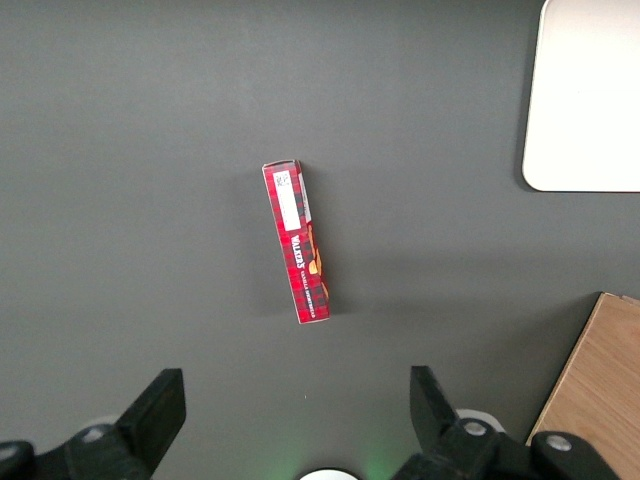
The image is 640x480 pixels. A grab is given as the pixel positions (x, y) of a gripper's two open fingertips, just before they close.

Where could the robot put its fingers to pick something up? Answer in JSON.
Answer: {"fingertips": [[277, 245], [322, 236]]}

